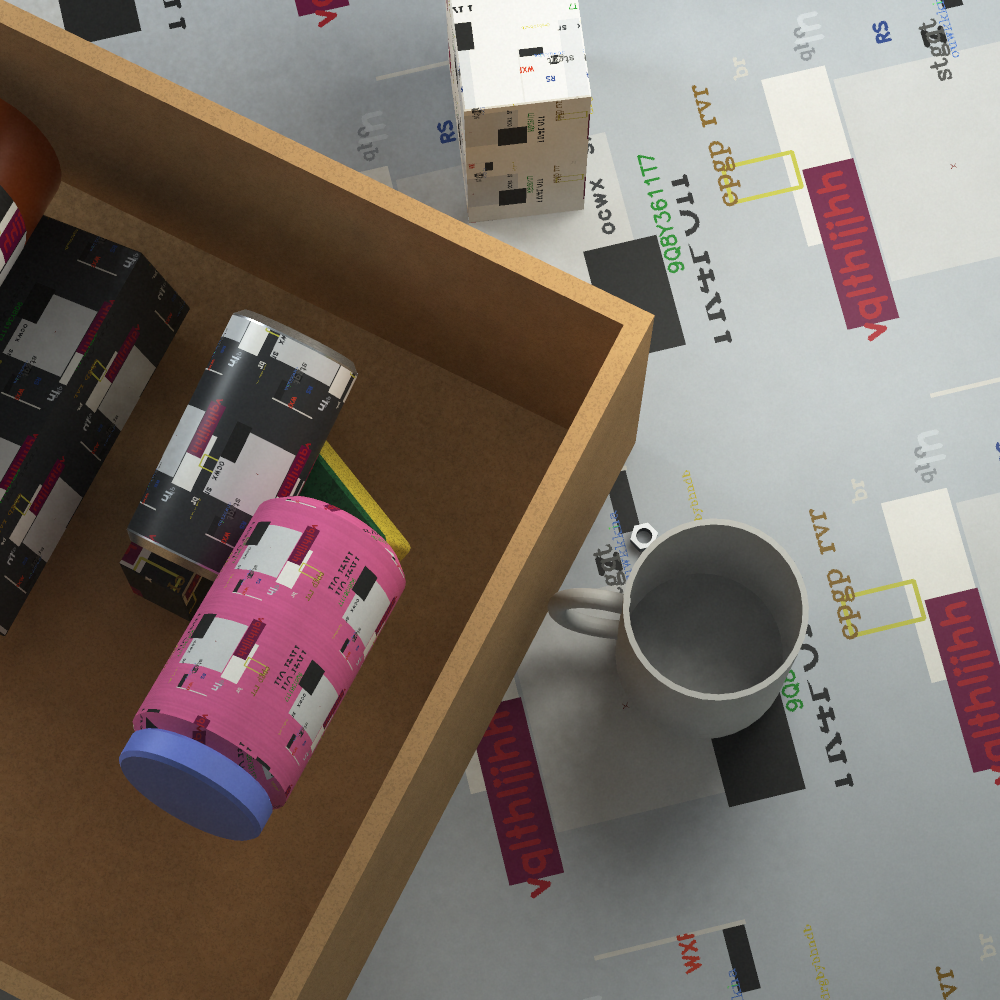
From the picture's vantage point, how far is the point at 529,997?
1.471 m

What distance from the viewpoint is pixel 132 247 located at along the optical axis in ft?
5.139

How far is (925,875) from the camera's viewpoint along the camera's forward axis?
58.45 inches

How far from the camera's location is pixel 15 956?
4.836ft

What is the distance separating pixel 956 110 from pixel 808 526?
0.814ft

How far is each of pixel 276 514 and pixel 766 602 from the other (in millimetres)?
310

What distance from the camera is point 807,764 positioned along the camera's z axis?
4.918 ft

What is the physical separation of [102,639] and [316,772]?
0.433 feet

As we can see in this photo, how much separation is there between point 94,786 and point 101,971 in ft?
0.309

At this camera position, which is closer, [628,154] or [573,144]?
[573,144]

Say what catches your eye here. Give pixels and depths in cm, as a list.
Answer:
- box [519,105]: 141.7 cm
- nut [639,529]: 152.3 cm

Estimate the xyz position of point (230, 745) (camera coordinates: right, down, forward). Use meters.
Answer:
(-0.117, 0.106, 1.262)

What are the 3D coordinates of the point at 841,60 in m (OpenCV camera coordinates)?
(0.187, -0.240, 1.594)

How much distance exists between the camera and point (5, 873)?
58.44 inches

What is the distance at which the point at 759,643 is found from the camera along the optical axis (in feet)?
4.955

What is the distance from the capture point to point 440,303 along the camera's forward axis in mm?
1439

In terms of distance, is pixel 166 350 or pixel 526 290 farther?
pixel 166 350

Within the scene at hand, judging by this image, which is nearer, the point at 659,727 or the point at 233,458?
the point at 233,458
